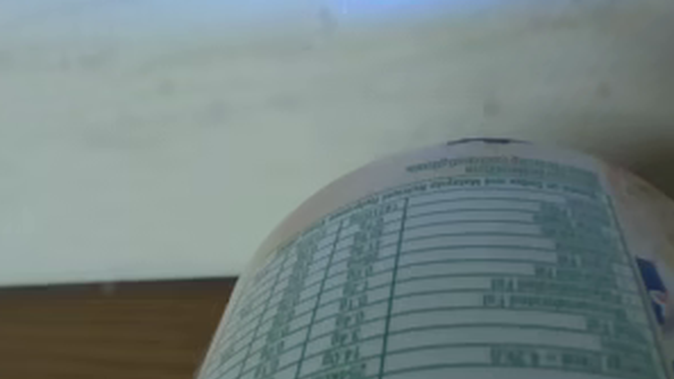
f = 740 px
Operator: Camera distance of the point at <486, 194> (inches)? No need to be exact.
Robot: approximately 3 in
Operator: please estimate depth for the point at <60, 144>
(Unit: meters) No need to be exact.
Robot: approximately 0.22 m
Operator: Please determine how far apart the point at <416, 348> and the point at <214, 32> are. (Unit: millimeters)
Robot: approximately 126 mm
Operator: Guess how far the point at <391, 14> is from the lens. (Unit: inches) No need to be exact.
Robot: approximately 6 in
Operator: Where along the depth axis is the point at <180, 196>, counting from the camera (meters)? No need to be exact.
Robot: approximately 0.24 m
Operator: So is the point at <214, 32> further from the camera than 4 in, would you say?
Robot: yes
